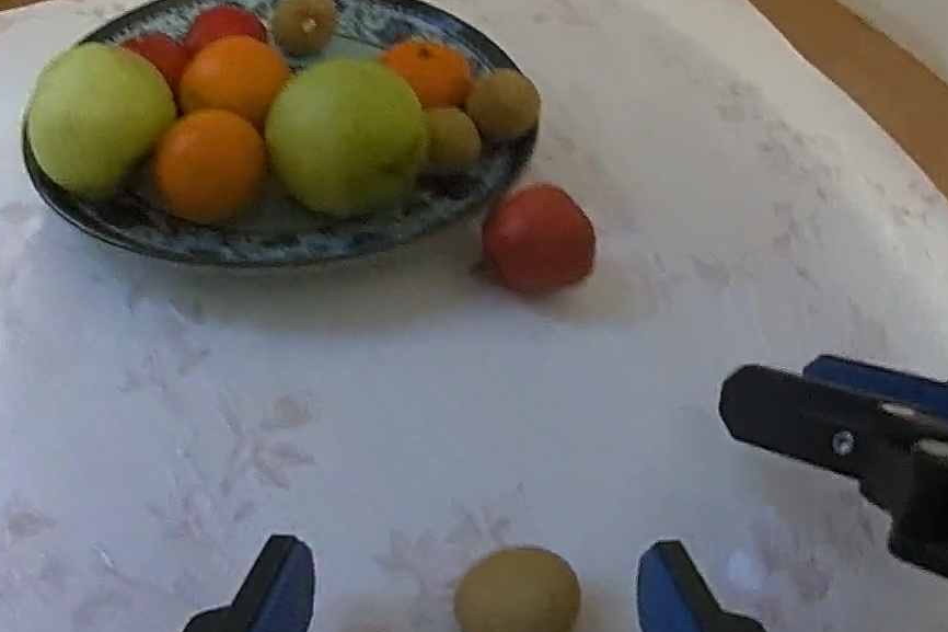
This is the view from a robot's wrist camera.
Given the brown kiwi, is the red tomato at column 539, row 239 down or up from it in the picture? up
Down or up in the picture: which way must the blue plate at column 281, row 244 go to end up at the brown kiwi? down
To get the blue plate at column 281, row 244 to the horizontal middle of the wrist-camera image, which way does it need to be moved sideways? right
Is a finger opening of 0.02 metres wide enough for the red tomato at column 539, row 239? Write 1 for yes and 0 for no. 0
